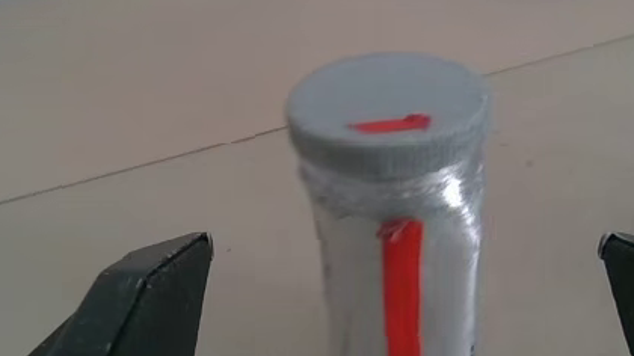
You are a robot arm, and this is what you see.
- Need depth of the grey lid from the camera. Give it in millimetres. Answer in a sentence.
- The camera is separated from the grey lid by 154 mm.
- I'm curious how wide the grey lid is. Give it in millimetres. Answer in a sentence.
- From the image, the width of the grey lid is estimated at 50 mm.
